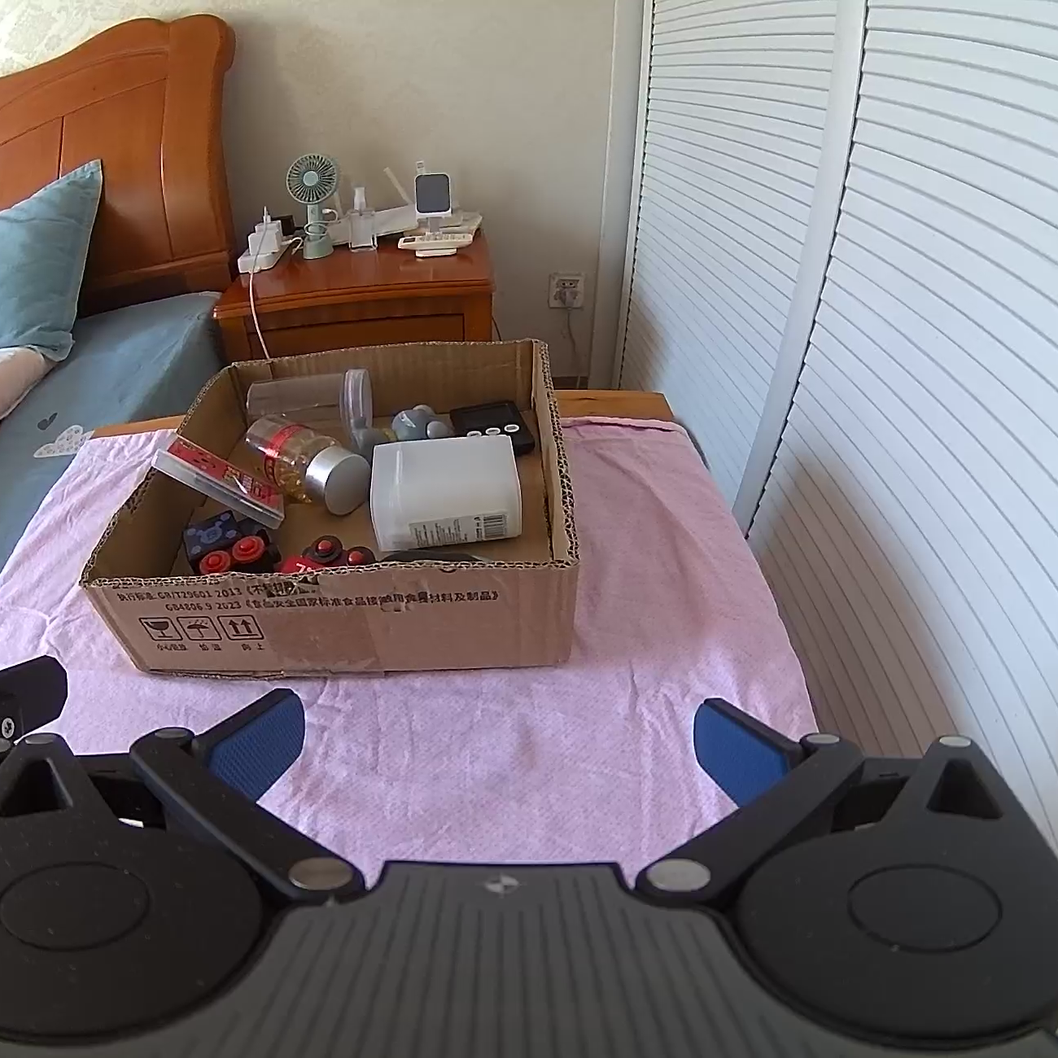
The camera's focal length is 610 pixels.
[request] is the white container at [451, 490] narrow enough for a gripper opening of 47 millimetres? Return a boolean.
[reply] false
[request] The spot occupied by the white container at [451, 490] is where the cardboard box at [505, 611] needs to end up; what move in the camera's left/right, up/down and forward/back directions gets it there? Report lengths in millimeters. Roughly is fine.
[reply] 30 millimetres to the left, 62 millimetres up and 55 millimetres forward
